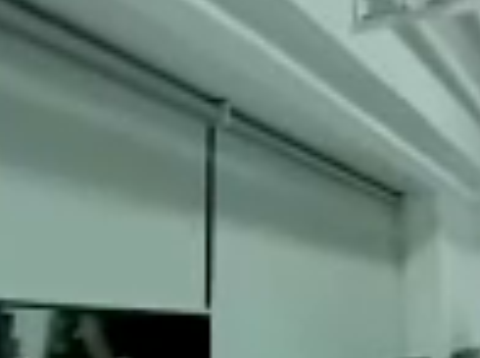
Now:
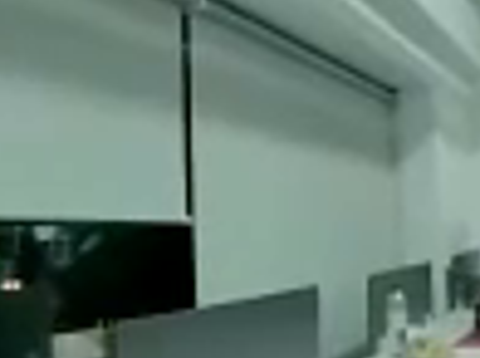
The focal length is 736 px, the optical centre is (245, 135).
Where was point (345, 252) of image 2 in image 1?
[348, 344]
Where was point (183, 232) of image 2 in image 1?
[202, 322]
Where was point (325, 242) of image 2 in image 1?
[331, 335]
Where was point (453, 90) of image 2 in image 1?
[457, 194]
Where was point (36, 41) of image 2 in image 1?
[82, 153]
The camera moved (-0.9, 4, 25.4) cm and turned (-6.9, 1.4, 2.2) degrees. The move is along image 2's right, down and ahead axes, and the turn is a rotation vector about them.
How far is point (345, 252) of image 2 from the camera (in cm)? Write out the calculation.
Same point in image 1: (348, 344)
Lens distortion: too large to triangulate
Depth by eye ≈ 273.4 cm
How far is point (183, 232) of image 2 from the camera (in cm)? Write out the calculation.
Same point in image 1: (202, 322)
Lens distortion: small
Corrected for the turn = (202, 322) rotated by (6.9, -1.4, -2.2) degrees = (190, 232)
Disparity in x = 190 − 183 = 7 px, too small to triangulate
Depth by eye ≈ 180.8 cm
